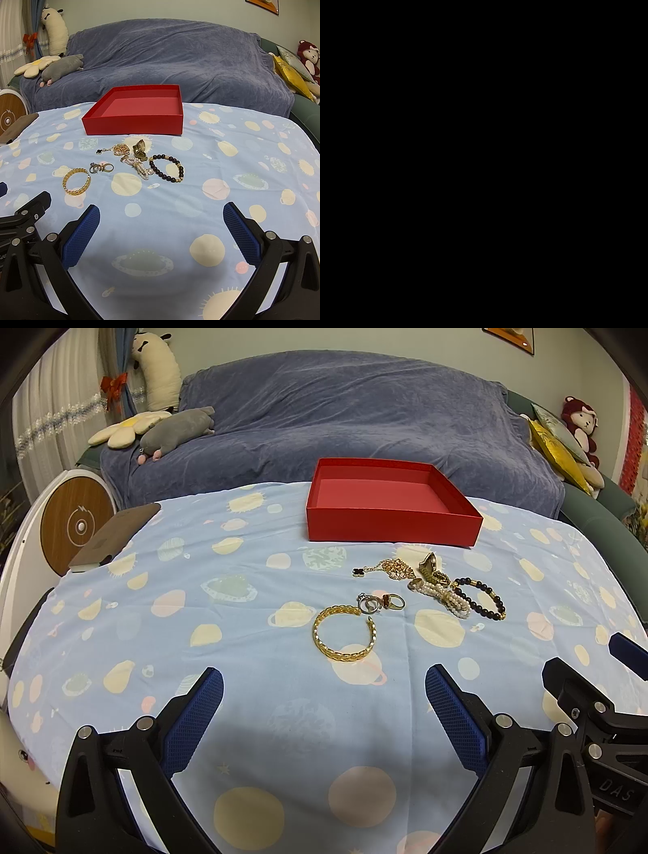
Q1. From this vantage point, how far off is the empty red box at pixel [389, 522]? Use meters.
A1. 0.299

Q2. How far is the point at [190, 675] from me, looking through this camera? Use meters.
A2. 0.194

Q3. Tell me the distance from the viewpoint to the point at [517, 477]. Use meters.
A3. 0.736

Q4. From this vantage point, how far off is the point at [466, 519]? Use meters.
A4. 0.281

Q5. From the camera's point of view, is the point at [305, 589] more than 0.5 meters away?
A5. no

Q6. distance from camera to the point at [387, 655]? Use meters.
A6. 0.210

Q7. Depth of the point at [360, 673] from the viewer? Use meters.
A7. 0.199

